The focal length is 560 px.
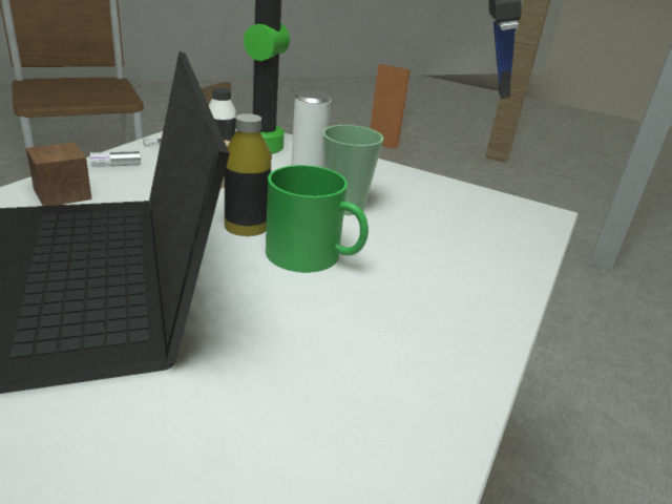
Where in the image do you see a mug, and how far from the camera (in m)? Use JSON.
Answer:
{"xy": [309, 219], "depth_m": 0.619}

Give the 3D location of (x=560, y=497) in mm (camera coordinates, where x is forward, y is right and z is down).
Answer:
(1342, 533, 583)

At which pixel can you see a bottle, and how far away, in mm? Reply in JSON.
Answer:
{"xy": [247, 179], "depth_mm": 674}

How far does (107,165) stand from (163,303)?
1.318ft

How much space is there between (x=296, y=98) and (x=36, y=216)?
0.376 metres

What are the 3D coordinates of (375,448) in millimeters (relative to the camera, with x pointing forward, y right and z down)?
(444, 31, 155)

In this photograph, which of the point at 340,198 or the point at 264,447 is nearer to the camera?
the point at 264,447

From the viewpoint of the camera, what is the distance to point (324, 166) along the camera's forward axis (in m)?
0.772

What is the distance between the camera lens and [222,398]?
0.474 m

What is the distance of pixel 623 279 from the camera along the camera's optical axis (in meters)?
2.263

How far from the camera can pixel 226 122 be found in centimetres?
91.8

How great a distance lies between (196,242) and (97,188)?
0.425 metres

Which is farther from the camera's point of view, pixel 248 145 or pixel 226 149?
pixel 248 145

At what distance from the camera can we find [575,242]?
251.3 centimetres

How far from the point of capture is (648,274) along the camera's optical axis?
7.612ft

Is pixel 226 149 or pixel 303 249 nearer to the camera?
pixel 226 149

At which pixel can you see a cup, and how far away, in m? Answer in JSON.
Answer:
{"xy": [353, 159], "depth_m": 0.739}

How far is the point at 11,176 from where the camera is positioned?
253.0 cm

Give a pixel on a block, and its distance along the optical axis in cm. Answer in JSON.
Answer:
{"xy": [59, 173], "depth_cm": 71.9}

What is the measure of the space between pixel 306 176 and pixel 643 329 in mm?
1742

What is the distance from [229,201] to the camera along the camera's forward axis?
0.696m
